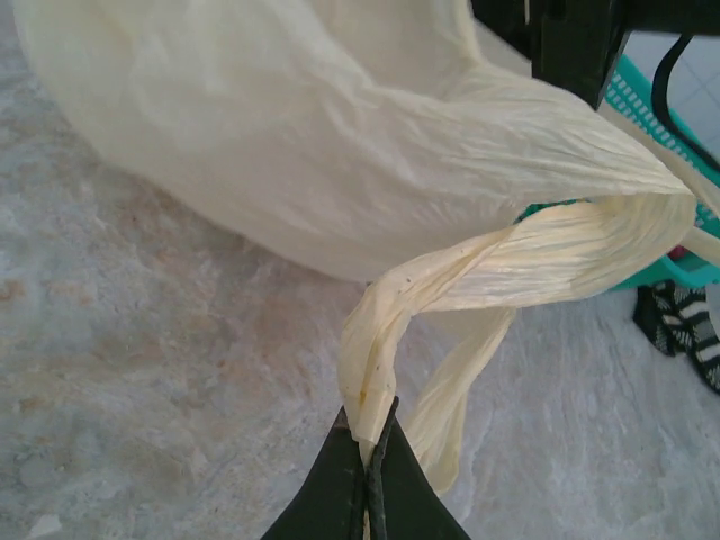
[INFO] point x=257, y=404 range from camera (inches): 10.1
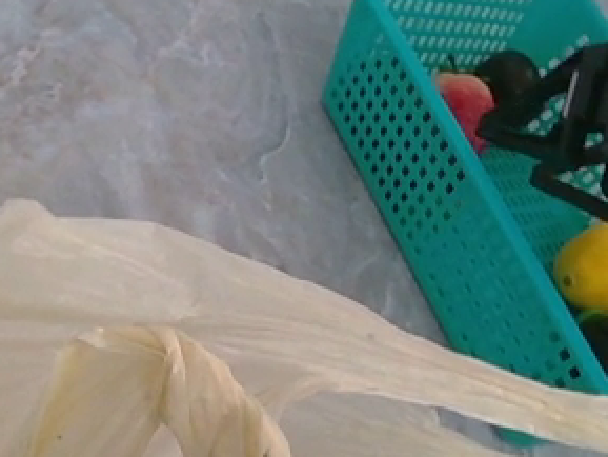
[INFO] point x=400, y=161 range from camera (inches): 20.6
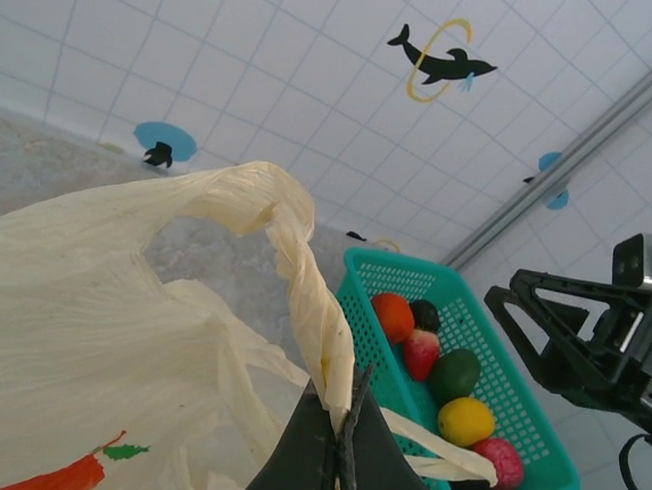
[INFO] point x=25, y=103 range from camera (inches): 23.0
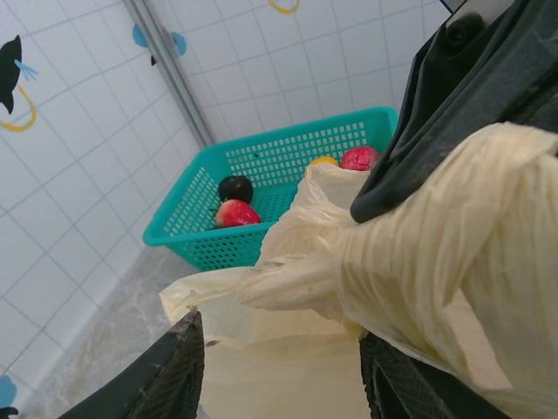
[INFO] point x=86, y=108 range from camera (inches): 22.8
